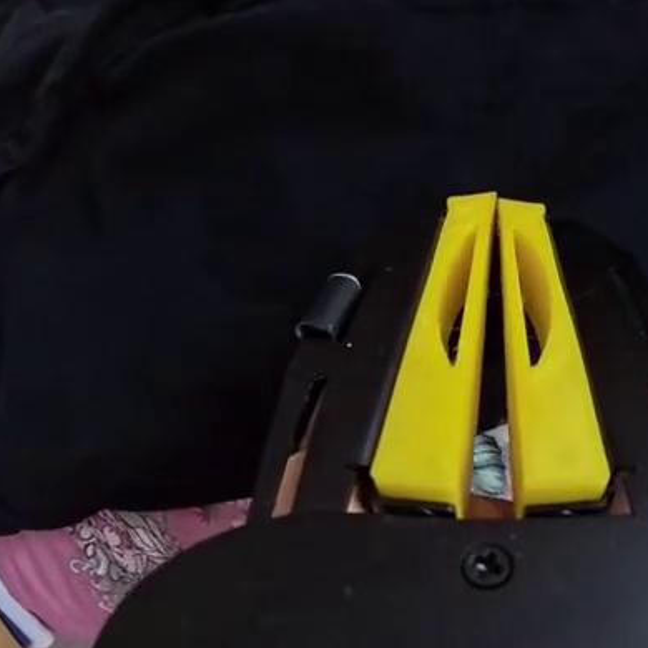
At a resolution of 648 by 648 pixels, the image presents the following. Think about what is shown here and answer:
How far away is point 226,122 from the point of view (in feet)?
0.660

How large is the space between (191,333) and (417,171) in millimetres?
120

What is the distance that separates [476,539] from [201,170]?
194mm

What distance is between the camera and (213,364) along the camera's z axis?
21.0 centimetres

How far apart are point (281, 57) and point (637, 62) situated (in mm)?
161

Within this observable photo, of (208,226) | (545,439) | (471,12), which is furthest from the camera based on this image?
(208,226)

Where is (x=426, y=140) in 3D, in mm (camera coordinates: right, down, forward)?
(39, -74, 179)

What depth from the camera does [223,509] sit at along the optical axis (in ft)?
0.767

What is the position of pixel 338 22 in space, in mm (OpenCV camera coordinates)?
(-2, -125, 175)

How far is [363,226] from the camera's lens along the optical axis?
19.0 cm

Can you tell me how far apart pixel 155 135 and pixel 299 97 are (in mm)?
75

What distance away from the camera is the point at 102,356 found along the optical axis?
232 millimetres

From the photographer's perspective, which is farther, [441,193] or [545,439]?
[441,193]

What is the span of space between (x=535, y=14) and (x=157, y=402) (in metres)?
0.244

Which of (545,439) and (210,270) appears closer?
(545,439)

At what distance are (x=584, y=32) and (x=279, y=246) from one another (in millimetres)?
164

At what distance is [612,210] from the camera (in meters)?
0.157

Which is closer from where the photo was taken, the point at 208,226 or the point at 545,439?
the point at 545,439

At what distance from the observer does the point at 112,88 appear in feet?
0.717

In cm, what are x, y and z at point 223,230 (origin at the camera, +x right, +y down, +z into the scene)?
(-4.5, -3.9, 20.8)

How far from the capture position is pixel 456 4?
0.163 m

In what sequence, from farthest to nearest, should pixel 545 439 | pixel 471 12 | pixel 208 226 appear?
pixel 208 226, pixel 471 12, pixel 545 439

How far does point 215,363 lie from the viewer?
210 mm
